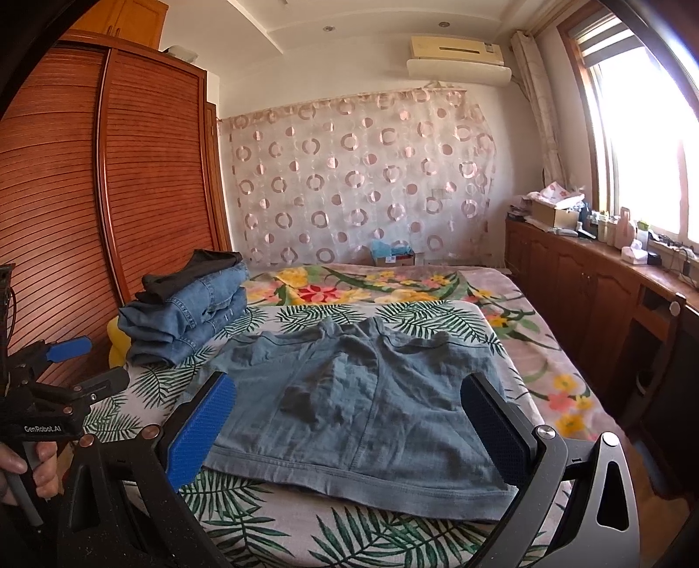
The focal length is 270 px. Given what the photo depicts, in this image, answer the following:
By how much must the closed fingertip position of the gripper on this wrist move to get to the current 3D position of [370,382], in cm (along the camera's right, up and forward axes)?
(2.1, -4.3, 12.8)

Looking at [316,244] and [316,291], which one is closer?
[316,291]

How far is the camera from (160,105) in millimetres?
785

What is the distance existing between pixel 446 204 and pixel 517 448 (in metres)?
2.085

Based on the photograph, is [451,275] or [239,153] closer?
[451,275]

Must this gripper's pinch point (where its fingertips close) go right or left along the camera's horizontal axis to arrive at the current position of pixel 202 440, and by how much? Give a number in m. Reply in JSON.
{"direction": "left", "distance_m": 0.054}

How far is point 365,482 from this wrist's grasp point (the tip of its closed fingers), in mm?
93

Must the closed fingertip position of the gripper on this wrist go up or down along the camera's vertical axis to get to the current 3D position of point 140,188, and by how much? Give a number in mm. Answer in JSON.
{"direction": "up", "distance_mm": 487}

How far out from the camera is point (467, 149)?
1.690 metres

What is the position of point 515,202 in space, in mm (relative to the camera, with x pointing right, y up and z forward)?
(1324, 766, 1770)

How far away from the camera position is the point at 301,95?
5.587 feet

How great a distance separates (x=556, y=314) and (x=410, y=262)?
3.520 feet

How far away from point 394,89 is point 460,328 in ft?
6.766

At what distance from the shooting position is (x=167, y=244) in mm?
985

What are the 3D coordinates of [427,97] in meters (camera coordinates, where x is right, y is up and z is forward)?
(0.598, 1.522, 1.585)

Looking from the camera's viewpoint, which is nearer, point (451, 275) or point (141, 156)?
point (141, 156)

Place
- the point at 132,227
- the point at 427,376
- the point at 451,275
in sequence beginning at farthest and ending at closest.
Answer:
1. the point at 451,275
2. the point at 132,227
3. the point at 427,376

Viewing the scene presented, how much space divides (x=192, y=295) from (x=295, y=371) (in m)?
0.200

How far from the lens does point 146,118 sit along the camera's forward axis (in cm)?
73.2

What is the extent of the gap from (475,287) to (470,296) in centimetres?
8.9

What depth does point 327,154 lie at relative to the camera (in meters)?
1.868

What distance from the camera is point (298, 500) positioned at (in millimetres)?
149

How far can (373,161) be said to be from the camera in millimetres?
1845

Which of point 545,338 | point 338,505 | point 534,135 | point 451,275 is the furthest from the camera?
point 534,135

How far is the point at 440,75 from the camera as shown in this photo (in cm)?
148.8

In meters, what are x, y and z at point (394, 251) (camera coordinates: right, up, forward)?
(0.348, 0.363, 2.009)

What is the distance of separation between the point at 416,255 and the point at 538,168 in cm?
131.8
